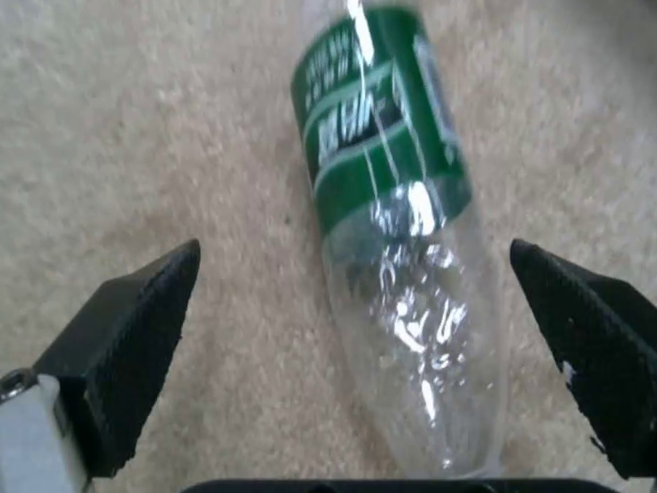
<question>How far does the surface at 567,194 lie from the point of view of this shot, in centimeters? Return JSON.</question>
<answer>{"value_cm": 21.1}</answer>
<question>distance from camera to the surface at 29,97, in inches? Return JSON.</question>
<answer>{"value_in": 8.5}</answer>
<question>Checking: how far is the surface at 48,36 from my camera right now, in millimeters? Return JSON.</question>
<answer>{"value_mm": 231}</answer>
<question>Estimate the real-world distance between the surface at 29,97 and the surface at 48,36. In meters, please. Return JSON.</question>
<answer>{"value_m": 0.038}</answer>
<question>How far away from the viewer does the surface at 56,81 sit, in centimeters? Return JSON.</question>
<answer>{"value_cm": 22.1}</answer>
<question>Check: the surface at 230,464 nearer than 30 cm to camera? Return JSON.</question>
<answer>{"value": true}</answer>
